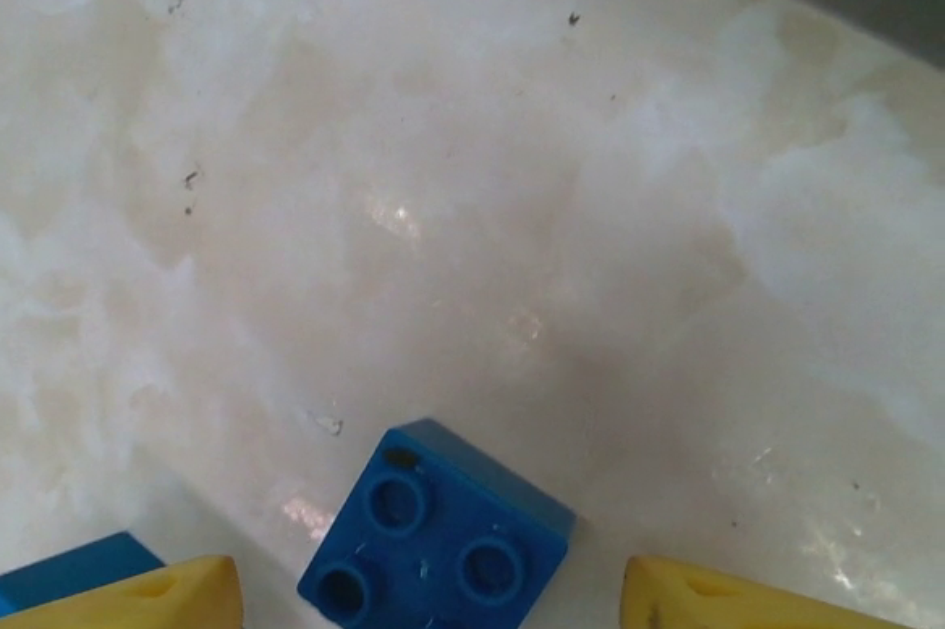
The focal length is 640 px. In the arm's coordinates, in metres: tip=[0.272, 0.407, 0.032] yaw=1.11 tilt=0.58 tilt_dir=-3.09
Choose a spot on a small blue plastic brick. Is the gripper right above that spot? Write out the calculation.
Small blue plastic brick: pixel (444, 547)
Where the gripper would land: (431, 588)
Gap right in the image ≈ 0.001 m
Gap up in the image ≈ 0.006 m
Image right, in the arm's axes = (cos(yaw), sin(yaw)) = (cos(1.11), sin(1.11)) = (0.445, 0.896)
Image up, in the arm's axes = (-sin(yaw), cos(yaw)) = (-0.896, 0.445)
Move = gap right * image right + gap up * image up = 0.001 * (0.445, 0.896) + 0.006 * (-0.896, 0.445) = (-0.005, 0.004) m
New position = tip + move = (0.272, 0.407) + (-0.005, 0.004) = (0.267, 0.411) m
Length of the move = sqrt((-0.005)^2 + 0.004^2) = 0.006 m
Lined up (within 0.02 m)? 0.006 < 0.02, so yes
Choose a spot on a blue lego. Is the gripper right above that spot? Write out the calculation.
Blue lego: pixel (115, 558)
Where the gripper would land: (431, 588)
Gap right in the image ≈ -0.068 m
Gap up in the image ≈ -0.005 m (measured in the arm's xy plane; from this camera angle, the point appears above the landing spot)
Image right, in the arm's axes = (cos(yaw), sin(yaw)) = (cos(1.11), sin(1.11)) = (0.445, 0.896)
Image up, in the arm's axes = (-sin(yaw), cos(yaw)) = (-0.896, 0.445)
Move = gap right * image right + gap up * image up = -0.068 * (0.445, 0.896) + (-0.005) * (-0.896, 0.445) = (-0.026, -0.063) m
New position = tip + move = (0.272, 0.407) + (-0.026, -0.063) = (0.246, 0.344) m
Length of the move = sqrt((-0.026)^2 + (-0.063)^2) = 0.068 m
Lined up (within 0.02 m)? 0.068 >= 0.02, so no
